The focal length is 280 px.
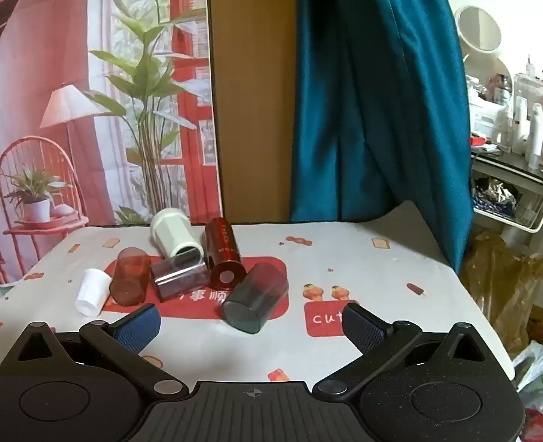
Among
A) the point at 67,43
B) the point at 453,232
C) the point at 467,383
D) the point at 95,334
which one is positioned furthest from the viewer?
the point at 67,43

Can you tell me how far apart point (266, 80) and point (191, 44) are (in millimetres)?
256

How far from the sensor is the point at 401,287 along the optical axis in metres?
0.457

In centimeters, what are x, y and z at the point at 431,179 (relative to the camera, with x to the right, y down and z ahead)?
(30.2, -8.0, 46.0)

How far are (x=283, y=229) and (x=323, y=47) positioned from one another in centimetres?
44.9

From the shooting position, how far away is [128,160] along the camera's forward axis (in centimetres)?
80.5

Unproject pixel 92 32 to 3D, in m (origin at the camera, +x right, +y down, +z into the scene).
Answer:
(-0.538, -0.598, 0.581)

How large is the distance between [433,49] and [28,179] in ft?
4.007

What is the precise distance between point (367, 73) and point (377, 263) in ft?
1.239

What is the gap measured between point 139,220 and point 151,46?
58.5 cm

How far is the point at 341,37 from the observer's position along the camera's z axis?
495 millimetres

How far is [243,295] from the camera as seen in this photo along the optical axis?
37.5 cm

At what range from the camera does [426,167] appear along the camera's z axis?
45.6 centimetres

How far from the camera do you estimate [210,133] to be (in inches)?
32.32

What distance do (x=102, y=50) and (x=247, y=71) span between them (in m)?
0.466

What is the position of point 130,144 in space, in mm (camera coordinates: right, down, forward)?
(-446, -249, 784)

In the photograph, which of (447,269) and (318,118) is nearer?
(447,269)

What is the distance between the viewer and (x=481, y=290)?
25.47 inches

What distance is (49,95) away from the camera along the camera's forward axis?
62.3 centimetres

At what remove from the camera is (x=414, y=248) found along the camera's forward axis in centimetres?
56.7

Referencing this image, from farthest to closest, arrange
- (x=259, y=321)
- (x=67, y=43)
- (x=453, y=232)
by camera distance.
(x=67, y=43) → (x=453, y=232) → (x=259, y=321)

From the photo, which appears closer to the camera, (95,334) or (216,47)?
(95,334)

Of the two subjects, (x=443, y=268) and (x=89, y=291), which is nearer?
(x=89, y=291)
